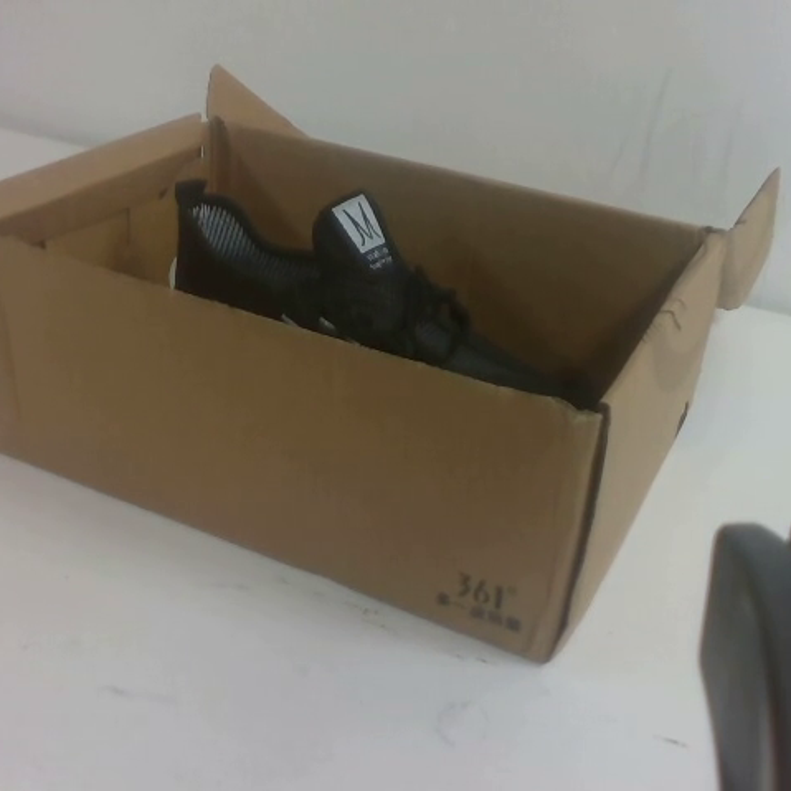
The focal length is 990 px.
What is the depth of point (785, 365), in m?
0.647
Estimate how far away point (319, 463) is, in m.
0.401
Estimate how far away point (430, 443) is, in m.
0.368
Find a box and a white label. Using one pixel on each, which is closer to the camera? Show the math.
Box: at (469, 502), depth ~ 37.4 cm
White label: at (355, 215), depth ~ 50.5 cm
Depths: 37.4 < 50.5
Closer to the camera: box
